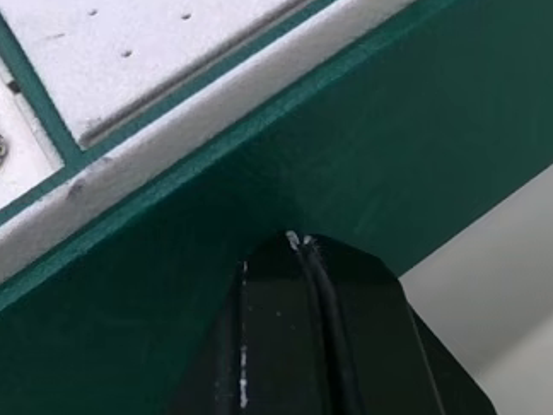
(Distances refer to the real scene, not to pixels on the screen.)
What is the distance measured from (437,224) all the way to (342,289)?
0.170 feet

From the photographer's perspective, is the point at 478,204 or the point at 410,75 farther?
the point at 478,204

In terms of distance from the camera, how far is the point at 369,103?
9.1 centimetres

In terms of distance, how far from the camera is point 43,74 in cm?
9.4

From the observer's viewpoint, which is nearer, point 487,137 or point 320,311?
point 320,311

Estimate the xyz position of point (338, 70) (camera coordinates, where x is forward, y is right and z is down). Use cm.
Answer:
(8.5, 0.8, -1.7)

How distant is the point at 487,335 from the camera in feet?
0.40

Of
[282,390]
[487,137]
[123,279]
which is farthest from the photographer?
[487,137]

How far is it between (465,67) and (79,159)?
0.184 feet

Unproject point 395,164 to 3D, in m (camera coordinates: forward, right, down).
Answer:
(0.103, 0.018, -0.007)

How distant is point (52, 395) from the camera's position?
92 mm

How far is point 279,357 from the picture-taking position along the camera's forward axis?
68 mm

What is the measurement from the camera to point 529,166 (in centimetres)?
13.2

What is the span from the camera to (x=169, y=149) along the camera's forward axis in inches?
3.17

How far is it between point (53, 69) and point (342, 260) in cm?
4.9

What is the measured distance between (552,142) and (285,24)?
0.07 m

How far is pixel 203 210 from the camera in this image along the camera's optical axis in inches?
3.36

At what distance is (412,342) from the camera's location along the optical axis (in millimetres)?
71

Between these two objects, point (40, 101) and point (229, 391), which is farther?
point (40, 101)

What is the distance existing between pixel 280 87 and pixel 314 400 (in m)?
0.04

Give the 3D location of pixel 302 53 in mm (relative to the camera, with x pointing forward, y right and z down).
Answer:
(83, 3, -19)

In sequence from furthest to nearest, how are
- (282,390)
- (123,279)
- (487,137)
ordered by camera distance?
(487,137)
(123,279)
(282,390)

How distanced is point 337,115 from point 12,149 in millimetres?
65
